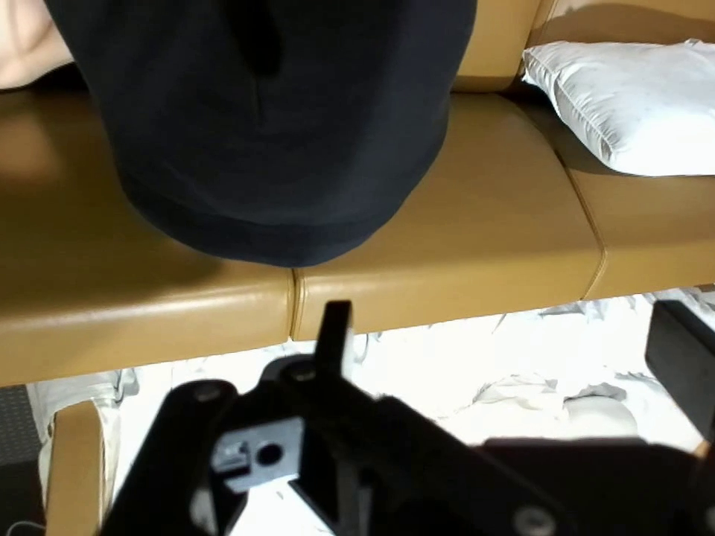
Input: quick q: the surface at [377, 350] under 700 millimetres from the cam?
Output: No
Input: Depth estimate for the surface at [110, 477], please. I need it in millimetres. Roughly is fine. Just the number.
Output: 870
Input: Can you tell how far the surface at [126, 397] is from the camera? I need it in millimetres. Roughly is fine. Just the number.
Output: 965
